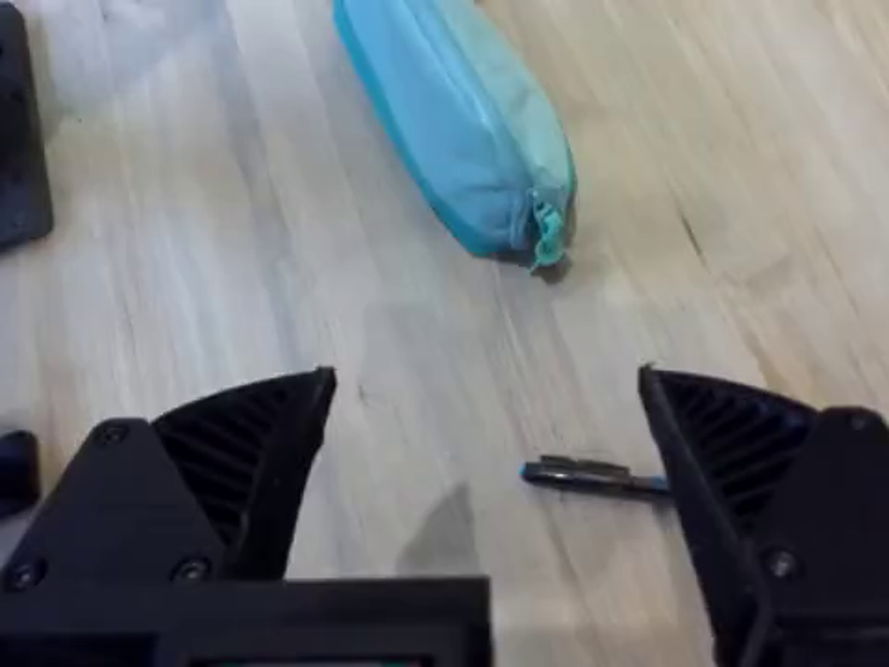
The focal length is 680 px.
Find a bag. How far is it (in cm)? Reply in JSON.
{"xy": [458, 121], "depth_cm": 34.5}
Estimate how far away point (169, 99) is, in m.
0.47
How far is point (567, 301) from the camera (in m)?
0.39
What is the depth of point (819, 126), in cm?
40.4
